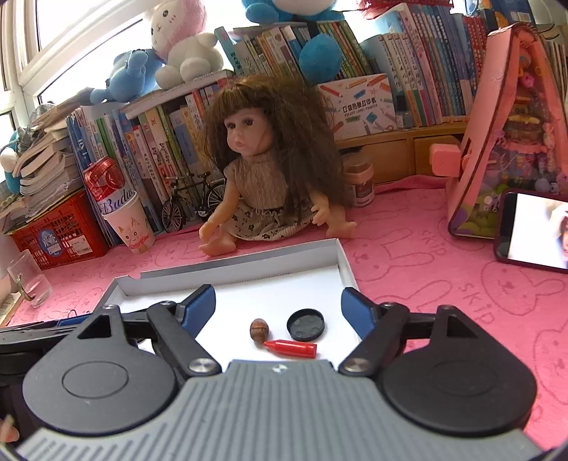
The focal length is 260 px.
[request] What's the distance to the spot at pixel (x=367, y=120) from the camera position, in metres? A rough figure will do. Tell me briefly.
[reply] The distance between the lens and the spot at pixel (x=367, y=120) is 0.38 m.
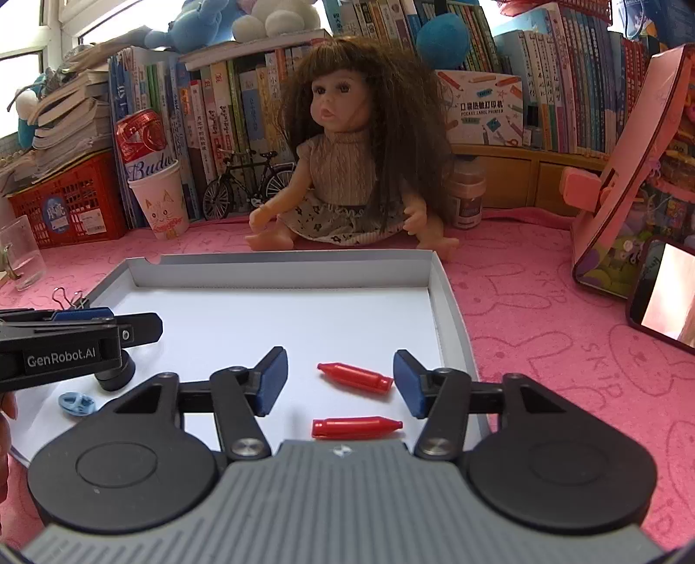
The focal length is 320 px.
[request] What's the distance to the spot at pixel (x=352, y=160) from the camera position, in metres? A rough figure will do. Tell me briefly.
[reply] The distance between the lens and the spot at pixel (x=352, y=160) is 0.31 m.
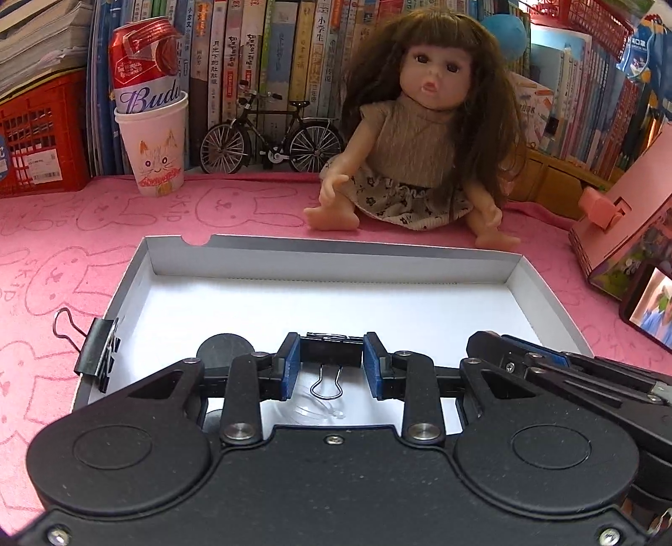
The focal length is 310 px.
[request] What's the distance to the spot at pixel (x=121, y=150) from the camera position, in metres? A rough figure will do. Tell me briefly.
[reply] The distance between the lens and the spot at pixel (x=121, y=150) is 0.29 m.
